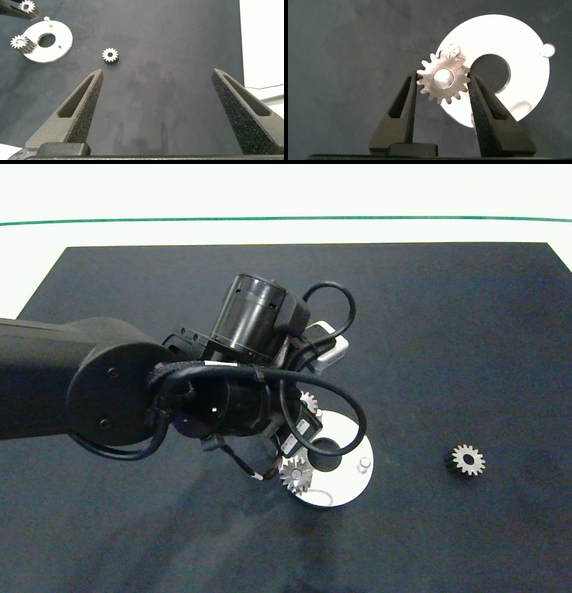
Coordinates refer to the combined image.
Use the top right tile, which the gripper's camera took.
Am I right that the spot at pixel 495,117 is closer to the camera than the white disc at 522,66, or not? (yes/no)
yes
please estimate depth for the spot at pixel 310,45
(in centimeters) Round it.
About 18 cm from the camera.
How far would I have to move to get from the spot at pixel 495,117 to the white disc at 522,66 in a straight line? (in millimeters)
Just about 114 mm.
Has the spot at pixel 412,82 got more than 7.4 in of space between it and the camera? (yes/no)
no
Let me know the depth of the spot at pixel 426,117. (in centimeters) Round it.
The camera is 19 cm from the spot at pixel 426,117.
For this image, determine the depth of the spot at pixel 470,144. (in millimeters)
That's 192 mm.
